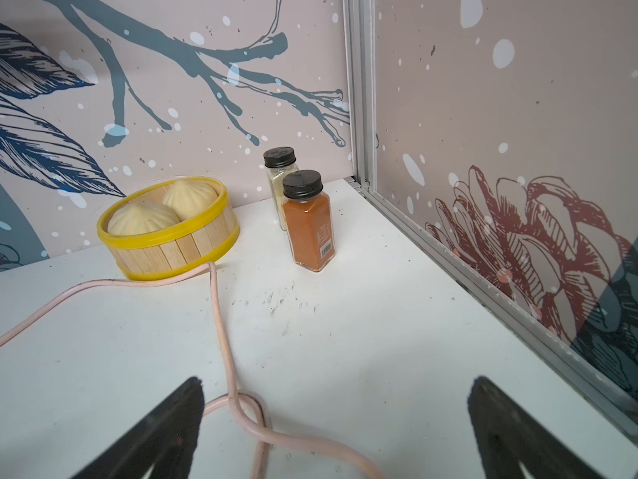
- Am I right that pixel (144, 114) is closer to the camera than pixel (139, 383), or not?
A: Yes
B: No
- B
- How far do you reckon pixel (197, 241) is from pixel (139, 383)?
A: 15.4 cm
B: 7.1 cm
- A
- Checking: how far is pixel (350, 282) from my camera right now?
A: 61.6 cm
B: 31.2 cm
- B
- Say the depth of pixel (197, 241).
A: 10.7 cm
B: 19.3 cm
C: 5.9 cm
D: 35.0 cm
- D
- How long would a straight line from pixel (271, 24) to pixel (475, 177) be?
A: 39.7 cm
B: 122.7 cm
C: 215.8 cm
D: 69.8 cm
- A
